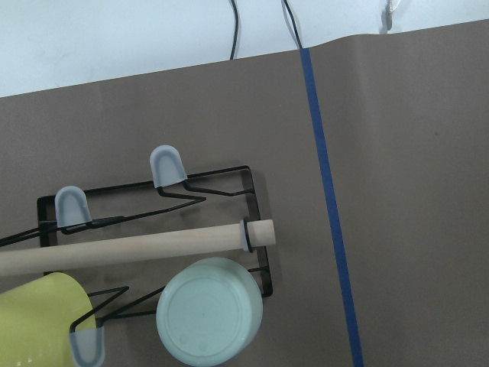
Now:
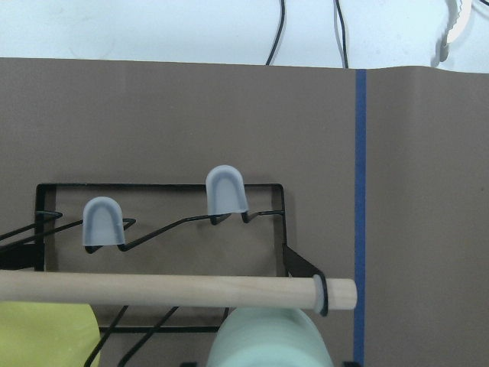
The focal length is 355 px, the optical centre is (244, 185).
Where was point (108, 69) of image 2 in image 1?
[84, 91]
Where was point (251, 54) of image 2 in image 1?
[214, 58]
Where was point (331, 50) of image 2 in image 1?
[285, 39]
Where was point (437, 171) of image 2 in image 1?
[389, 125]
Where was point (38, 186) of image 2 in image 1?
[38, 199]
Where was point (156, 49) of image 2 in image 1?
[130, 69]
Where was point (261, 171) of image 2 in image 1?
[230, 154]
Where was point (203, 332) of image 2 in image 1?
hidden
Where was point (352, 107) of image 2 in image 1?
[302, 83]
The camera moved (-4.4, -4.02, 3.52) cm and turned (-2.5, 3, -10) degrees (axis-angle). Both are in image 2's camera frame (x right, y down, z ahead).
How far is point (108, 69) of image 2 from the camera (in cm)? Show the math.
In image 1: (84, 91)
Lens distortion: small
Corrected for the turn = (84, 91) rotated by (2.5, -3, 10) degrees = (80, 43)
Shift in x = 80 - 108 = -28 px
Pixels from centre = 80 - 244 = -164 px
Depth = (focal length * move right - pixels from centre * move ahead) / shift = (355 * (-4.4) - (-164) * 3.52) / (-28) = (-1562 - (-577.28)) / (-28) = -984.72 / (-28) = 35.2 cm
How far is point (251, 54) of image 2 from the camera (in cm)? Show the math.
In image 1: (214, 58)
Lens distortion: small
Corrected for the turn = (214, 58) rotated by (2.5, -3, 10) degrees = (219, 35)
Shift in x = 219 - 251 = -32 px
Pixels from centre = 219 - 244 = -25 px
Depth = (focal length * move right - pixels from centre * move ahead) / shift = (355 * (-4.4) - (-25) * 3.52) / (-32) = (-1562 - (-88)) / (-32) = -1474 / (-32) = 46.1 cm
